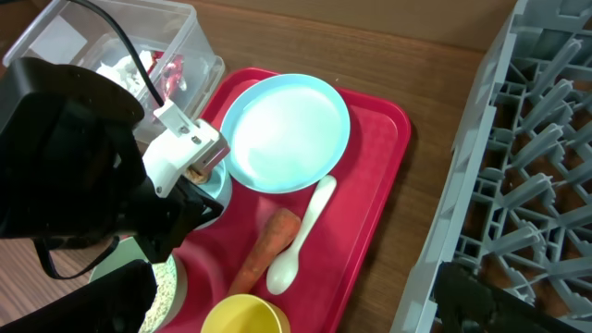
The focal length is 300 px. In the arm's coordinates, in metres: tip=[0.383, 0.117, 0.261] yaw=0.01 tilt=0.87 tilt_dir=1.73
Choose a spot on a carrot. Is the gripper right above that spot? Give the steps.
Carrot: pixel (282, 227)
Going straight down, the gripper lands at: (336, 296)
Error right in the picture ≈ -0.055 m
Error up in the picture ≈ 0.072 m
Picture right, in the arm's axes = (cos(yaw), sin(yaw)) = (cos(0.01), sin(0.01)) = (1.000, 0.010)
Picture up, in the arm's axes = (-sin(yaw), cos(yaw)) = (-0.010, 1.000)
Move = error right * picture right + error up * picture up = -0.055 * (1.000, 0.010) + 0.072 * (-0.010, 1.000) = (-0.056, 0.071) m
New position = tip + move = (0.383, 0.117) + (-0.056, 0.071) = (0.327, 0.188) m
Length of the move = sqrt((-0.056)^2 + 0.071^2) = 0.090 m
Lined up (within 0.02 m)? 0.090 >= 0.02, so no
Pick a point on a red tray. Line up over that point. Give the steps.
Red tray: pixel (215, 249)
Going straight down, the gripper lands at: (336, 296)
Error right in the picture ≈ -0.152 m
Error up in the picture ≈ 0.056 m
Picture right, in the arm's axes = (cos(yaw), sin(yaw)) = (cos(0.01), sin(0.01)) = (1.000, 0.010)
Picture up, in the arm's axes = (-sin(yaw), cos(yaw)) = (-0.010, 1.000)
Move = error right * picture right + error up * picture up = -0.152 * (1.000, 0.010) + 0.056 * (-0.010, 1.000) = (-0.153, 0.054) m
New position = tip + move = (0.383, 0.117) + (-0.153, 0.054) = (0.230, 0.171) m
Length of the move = sqrt((-0.153)^2 + 0.054^2) = 0.162 m
Already lined up (within 0.02 m)? 0.162 >= 0.02, so no
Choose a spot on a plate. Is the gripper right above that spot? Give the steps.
Plate: pixel (284, 129)
Going straight down, the gripper lands at: (336, 296)
Error right in the picture ≈ -0.063 m
Error up in the picture ≈ 0.220 m
Picture right, in the arm's axes = (cos(yaw), sin(yaw)) = (cos(0.01), sin(0.01)) = (1.000, 0.010)
Picture up, in the arm's axes = (-sin(yaw), cos(yaw)) = (-0.010, 1.000)
Move = error right * picture right + error up * picture up = -0.063 * (1.000, 0.010) + 0.220 * (-0.010, 1.000) = (-0.065, 0.219) m
New position = tip + move = (0.383, 0.117) + (-0.065, 0.219) = (0.318, 0.336) m
Length of the move = sqrt((-0.065)^2 + 0.219^2) = 0.228 m
Lined up (within 0.02 m)? 0.228 >= 0.02, so no
